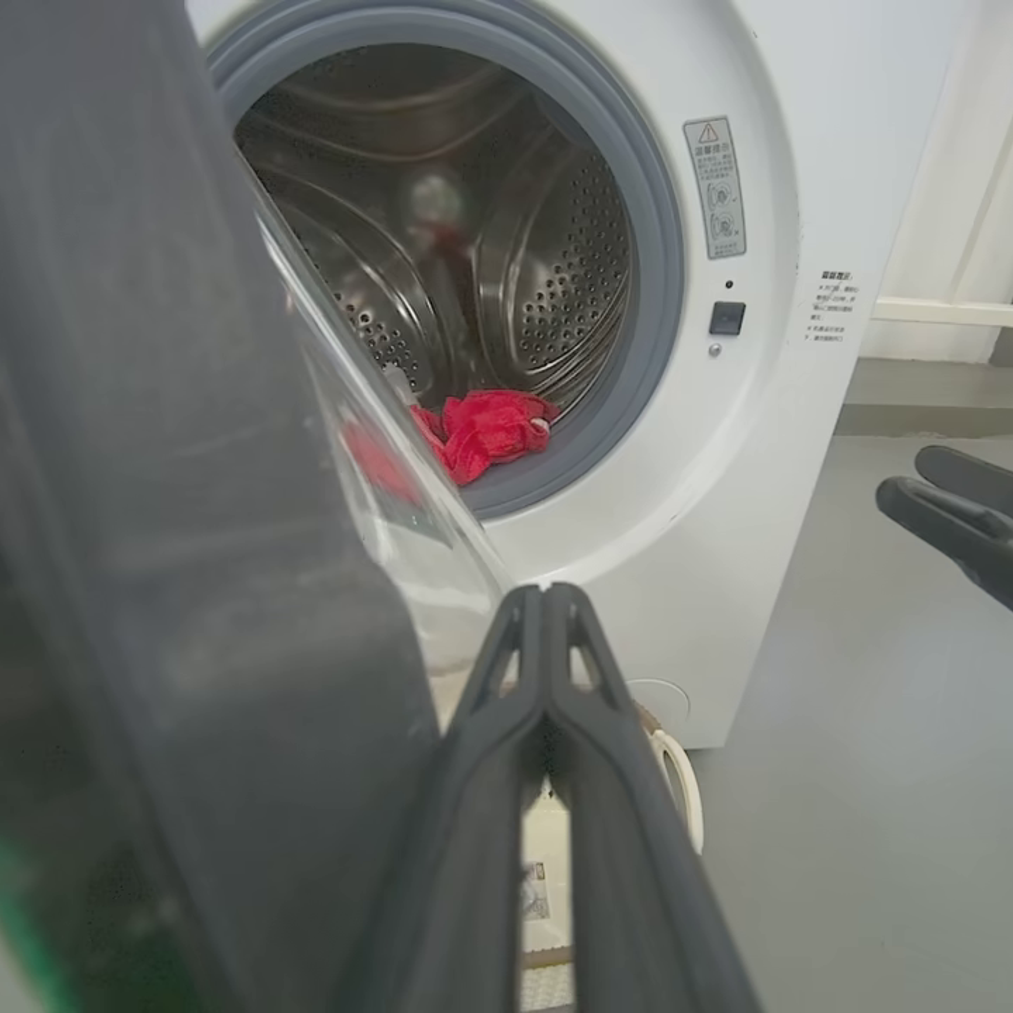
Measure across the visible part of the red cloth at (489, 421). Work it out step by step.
True size: about 6.0 cm
Edges: (476, 391), (507, 460)
Size in the image = sqrt((507 - 476)^2 + (460 - 391)^2) = 76 px
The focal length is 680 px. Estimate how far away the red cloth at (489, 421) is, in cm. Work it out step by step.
Depth = focal length * true size / size in the image = 680 * 6.0 / 76 = 53.7 cm
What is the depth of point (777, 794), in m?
0.649
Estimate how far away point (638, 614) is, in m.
0.558
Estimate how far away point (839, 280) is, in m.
0.419
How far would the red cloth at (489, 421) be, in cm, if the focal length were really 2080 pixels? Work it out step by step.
Depth = focal length * true size / size in the image = 2080 * 6.0 / 76 = 164.2 cm
